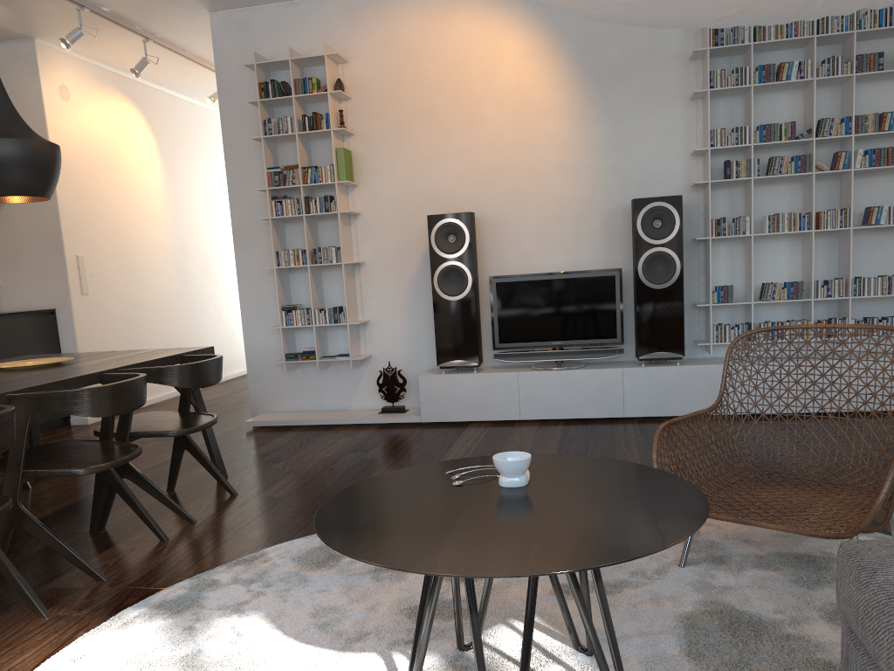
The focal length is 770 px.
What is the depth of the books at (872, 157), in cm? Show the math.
Edge pixels: (857, 161), (887, 159)
Physical size: about 17.2 cm
Apparent size = sqrt((887 - 857)^2 + (161 - 159)^2) = 30 px
Distance from the camera = focal length * physical size / apparent size = 770 * 17.2 / 30 = 441.5 cm
